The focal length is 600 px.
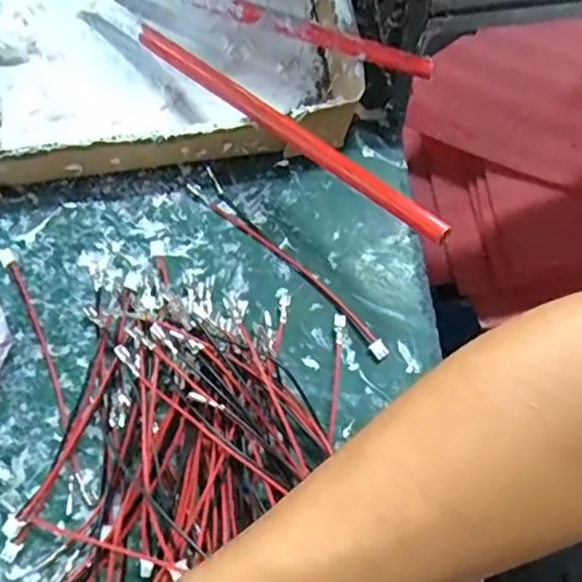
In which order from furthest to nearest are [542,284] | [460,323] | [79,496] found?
[542,284] → [460,323] → [79,496]

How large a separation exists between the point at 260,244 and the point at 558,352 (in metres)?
0.166

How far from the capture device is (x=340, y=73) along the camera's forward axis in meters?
0.329

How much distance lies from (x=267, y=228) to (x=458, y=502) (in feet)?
0.585

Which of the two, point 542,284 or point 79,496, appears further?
point 542,284

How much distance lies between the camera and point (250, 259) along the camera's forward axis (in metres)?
0.312

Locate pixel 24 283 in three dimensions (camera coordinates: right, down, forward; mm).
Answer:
(-137, -4, 309)

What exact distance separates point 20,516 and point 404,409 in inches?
7.10

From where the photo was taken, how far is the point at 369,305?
30.3 cm

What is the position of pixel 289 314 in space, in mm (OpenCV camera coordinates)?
(-1, 12, 301)

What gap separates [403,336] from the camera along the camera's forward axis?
0.297 metres

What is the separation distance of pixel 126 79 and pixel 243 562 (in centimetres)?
27.6

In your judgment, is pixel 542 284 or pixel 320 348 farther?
pixel 542 284

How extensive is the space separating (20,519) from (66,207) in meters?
0.157

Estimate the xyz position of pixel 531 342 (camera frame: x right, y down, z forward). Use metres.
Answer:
(0.077, 0.016, 0.193)

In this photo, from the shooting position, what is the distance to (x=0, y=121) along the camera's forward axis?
1.114 ft

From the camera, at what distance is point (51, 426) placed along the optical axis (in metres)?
0.288

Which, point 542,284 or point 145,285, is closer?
point 145,285

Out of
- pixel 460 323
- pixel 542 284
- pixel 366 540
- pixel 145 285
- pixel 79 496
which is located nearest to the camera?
pixel 366 540

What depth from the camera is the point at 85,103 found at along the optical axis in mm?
342

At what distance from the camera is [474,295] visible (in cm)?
85.2

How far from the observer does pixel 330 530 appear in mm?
181

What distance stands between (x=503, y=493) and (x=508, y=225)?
27.26 inches
